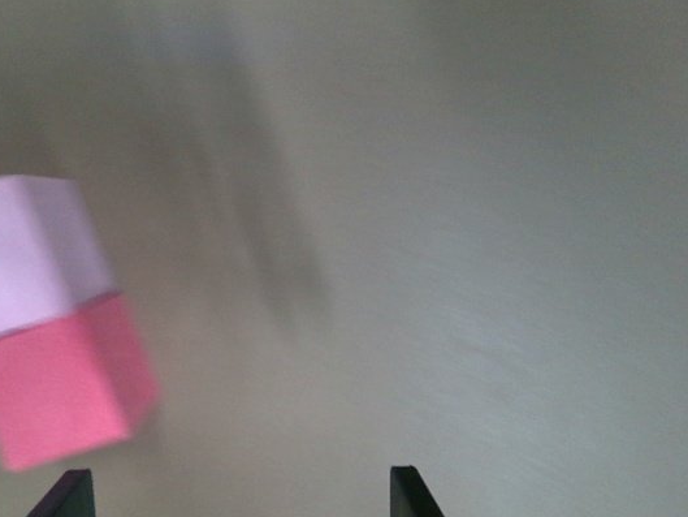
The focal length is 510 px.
Question: To push the purple block at column 0, row 258 off the farther of the photo's left and right edges, which side of it do I poke, right or left?
A: left B: right
Answer: A

Question: If the photo were flipped upside down, which of the pink block at column 63, row 386 or the purple block at column 0, row 258 would end up nearer the top edge?
A: the purple block B: the pink block
Answer: B

